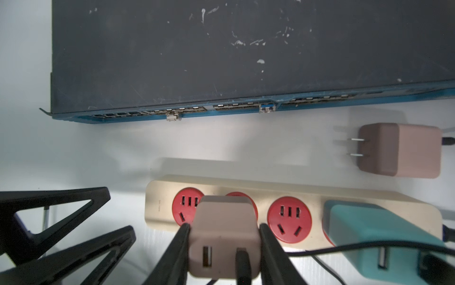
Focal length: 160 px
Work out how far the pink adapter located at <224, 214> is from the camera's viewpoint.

101 millimeters

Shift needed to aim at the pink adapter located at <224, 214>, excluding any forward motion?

Left 0 millimeters and up 4 millimeters

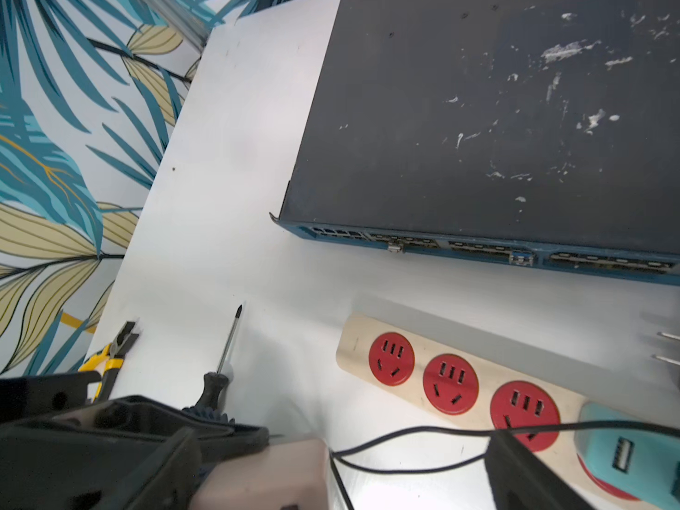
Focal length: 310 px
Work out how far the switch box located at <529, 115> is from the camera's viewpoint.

219 millimeters

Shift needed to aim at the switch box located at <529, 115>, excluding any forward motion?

Right 131 millimeters and up 79 millimeters

